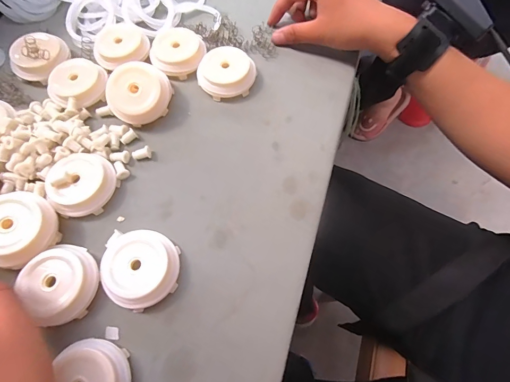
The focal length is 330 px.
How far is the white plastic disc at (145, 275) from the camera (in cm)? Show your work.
Opposite edges: (140, 229), (140, 312)
Real span ≈ 6.4 cm
Span in the image = 312 - 229 = 83 px
Depth = focal length · real span / span in the image = 330 · 6.4 / 83 = 25.4 cm
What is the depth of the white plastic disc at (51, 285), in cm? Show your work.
Opposite edges: (14, 285), (98, 285)
Real span ≈ 6.3 cm
Span in the image = 98 - 14 = 84 px
Depth = focal length · real span / span in the image = 330 · 6.3 / 84 = 24.8 cm
